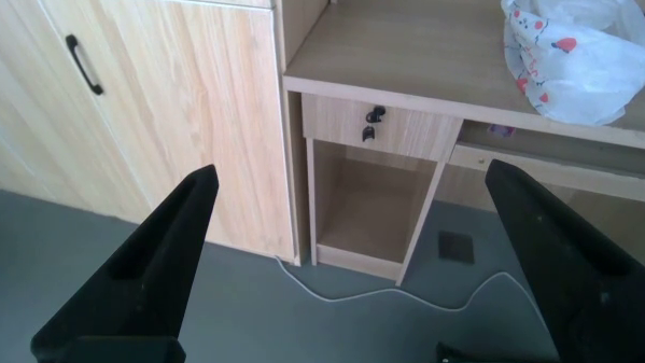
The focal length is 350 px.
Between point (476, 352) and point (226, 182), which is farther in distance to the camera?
point (476, 352)

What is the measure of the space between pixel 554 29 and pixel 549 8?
0.208 meters

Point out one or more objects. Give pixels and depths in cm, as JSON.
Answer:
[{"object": "bag", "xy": [576, 49], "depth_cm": 50.9}]

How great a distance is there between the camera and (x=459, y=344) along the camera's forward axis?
97.1cm

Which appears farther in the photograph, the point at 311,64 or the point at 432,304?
the point at 432,304

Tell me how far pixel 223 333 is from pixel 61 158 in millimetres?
647

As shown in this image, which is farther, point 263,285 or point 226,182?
point 263,285

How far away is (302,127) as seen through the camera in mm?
746

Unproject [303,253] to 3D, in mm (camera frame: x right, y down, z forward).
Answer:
(-60, 215, 1054)

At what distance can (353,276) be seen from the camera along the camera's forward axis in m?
1.085

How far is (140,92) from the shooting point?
0.709 metres

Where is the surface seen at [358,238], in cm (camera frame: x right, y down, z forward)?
(10.2, 16.8, 104.4)

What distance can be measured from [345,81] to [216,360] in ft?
2.566

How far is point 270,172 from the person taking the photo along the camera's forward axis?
79.3 centimetres

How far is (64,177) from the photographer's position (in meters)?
1.016

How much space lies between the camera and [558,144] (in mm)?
651

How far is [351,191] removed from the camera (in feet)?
3.764

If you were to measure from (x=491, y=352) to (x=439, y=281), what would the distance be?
22.4 cm
